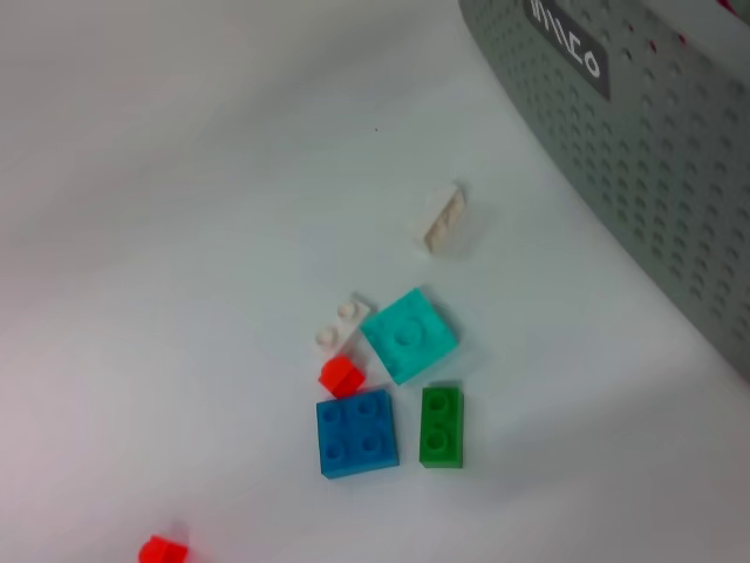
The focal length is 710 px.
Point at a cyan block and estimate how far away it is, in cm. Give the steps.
Pixel: (409, 334)
Endpoints: (379, 357), (441, 315)
Apparent span = sqrt((441 - 379)^2 + (357 - 315)^2) = 75 px
True span ≈ 3.3 cm
Depth = focal length * true span / apparent span = 710 * 3.3 / 75 = 31.2 cm
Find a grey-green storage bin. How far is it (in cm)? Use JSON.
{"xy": [656, 176], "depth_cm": 22.6}
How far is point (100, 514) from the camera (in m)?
0.33
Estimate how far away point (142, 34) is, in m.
0.48
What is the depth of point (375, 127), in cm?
38.2
